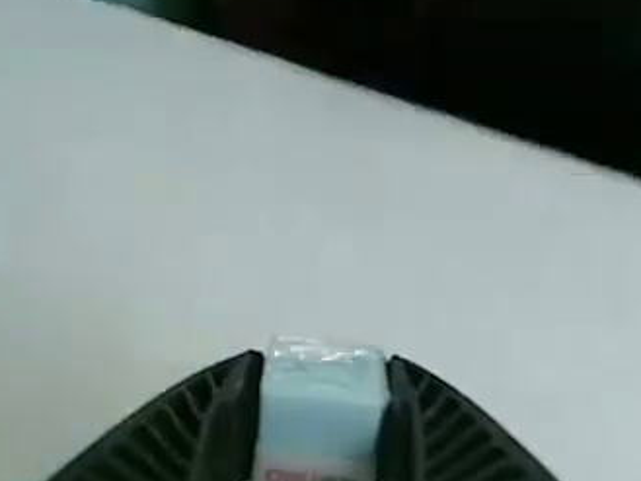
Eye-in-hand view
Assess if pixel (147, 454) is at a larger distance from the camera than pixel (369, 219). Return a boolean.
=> false
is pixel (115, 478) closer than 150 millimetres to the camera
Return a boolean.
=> true
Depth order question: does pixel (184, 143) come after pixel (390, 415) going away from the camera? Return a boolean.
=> true
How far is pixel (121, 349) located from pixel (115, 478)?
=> About 321 millimetres apart.
